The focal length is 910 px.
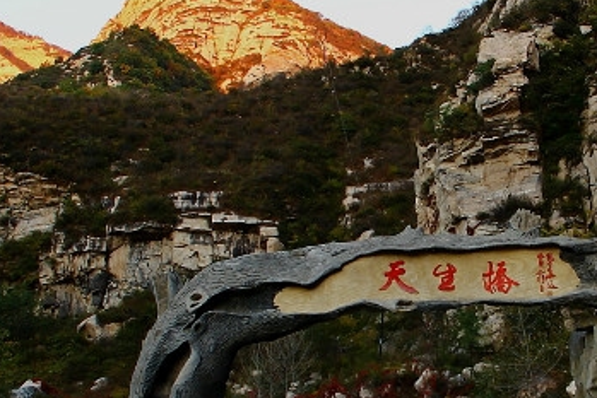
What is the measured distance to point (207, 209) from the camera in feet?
157

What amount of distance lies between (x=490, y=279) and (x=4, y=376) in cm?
1201

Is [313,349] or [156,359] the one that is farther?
[313,349]

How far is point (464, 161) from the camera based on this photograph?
1457 inches

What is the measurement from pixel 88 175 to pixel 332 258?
130 ft

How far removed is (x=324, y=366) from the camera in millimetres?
40215

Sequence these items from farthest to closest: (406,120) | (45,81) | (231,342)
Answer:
(45,81), (406,120), (231,342)

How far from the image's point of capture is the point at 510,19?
131ft

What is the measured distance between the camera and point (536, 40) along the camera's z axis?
38.5 metres

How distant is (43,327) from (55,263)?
4.26 meters

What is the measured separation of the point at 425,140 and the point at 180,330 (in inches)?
1144

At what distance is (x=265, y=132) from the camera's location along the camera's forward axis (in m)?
58.6

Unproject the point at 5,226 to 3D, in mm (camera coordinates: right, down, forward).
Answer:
(-15838, 1498, 49377)

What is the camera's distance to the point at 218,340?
1399cm

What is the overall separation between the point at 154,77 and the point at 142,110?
19.6 m

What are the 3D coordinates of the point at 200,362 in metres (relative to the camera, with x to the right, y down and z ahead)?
(-1.50, 2.53, 13.92)

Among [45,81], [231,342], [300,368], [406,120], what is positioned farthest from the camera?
[45,81]

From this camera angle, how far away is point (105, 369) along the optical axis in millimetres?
39514

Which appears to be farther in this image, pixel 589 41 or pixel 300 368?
pixel 589 41

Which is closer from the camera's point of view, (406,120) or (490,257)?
(490,257)

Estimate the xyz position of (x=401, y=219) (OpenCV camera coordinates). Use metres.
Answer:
(5.37, 1.08, 47.50)

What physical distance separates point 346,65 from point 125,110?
1734 cm

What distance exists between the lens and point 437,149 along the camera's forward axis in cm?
3918
